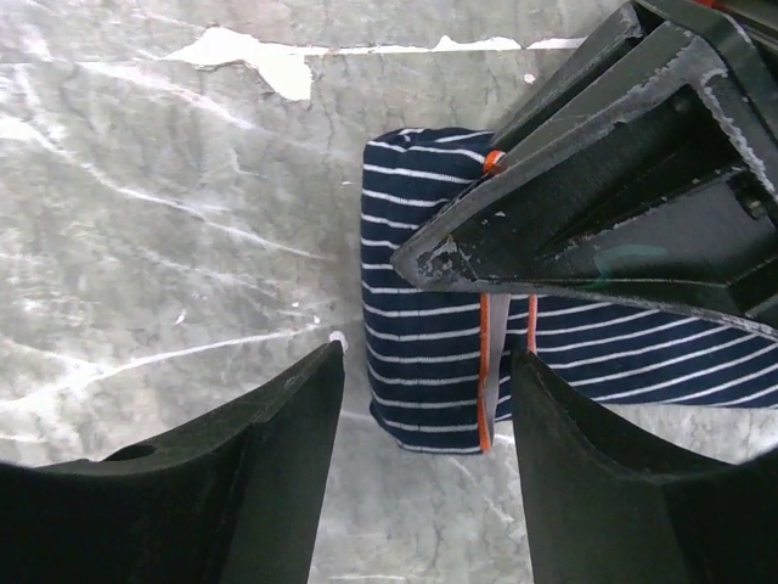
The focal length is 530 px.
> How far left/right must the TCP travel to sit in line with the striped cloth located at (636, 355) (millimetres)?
Looks like 66 millimetres right.
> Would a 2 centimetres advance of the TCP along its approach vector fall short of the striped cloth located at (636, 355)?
No
